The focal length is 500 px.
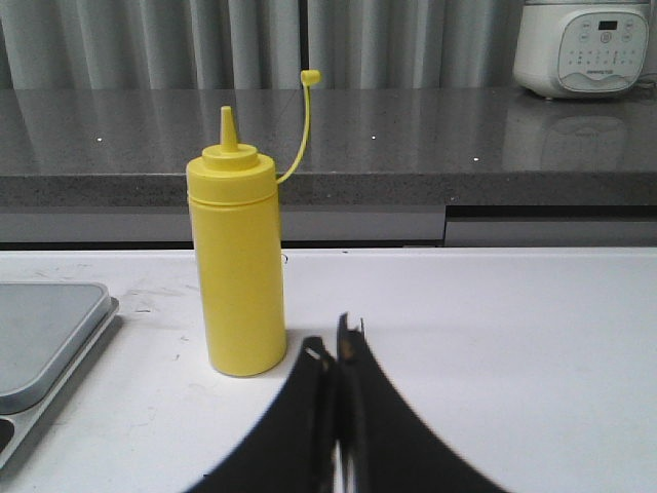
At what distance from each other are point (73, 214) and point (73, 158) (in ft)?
0.260

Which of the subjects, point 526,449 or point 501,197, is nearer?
point 526,449

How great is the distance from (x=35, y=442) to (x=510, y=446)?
1.019ft

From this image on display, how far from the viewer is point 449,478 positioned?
63 millimetres

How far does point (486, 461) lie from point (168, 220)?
1.402 feet

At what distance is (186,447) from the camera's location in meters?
0.332

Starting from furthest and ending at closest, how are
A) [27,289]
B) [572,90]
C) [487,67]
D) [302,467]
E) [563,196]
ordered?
[487,67], [572,90], [563,196], [27,289], [302,467]

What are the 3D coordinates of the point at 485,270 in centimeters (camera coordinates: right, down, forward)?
(17.3, 3.9, 54.8)

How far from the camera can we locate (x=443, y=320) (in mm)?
462

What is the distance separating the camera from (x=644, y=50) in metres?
0.886

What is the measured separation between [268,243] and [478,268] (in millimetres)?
287

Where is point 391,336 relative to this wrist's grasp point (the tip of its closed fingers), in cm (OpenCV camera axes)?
(5.5, 5.7, 32.5)

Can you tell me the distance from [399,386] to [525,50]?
0.833 meters

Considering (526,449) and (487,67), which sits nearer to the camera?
(526,449)

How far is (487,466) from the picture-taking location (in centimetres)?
31.4

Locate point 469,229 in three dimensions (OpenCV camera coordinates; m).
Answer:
(0.171, -0.006, 0.599)

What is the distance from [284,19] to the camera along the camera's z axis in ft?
3.541

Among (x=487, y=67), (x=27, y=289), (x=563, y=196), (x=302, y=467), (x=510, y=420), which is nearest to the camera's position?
(x=302, y=467)

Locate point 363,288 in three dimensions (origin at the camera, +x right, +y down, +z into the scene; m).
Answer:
(0.040, 0.055, 0.518)

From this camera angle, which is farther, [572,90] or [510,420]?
[572,90]

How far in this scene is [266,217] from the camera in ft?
1.143

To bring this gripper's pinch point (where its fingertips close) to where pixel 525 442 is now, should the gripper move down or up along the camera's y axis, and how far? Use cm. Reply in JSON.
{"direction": "down", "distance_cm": 10.3}

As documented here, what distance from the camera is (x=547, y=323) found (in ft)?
1.500

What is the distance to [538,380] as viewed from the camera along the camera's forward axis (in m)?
0.386

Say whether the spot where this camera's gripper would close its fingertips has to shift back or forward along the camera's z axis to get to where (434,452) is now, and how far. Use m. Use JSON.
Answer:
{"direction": "back", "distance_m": 0.048}

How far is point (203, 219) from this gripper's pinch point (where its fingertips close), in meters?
0.241

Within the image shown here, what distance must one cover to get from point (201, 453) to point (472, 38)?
104.1cm
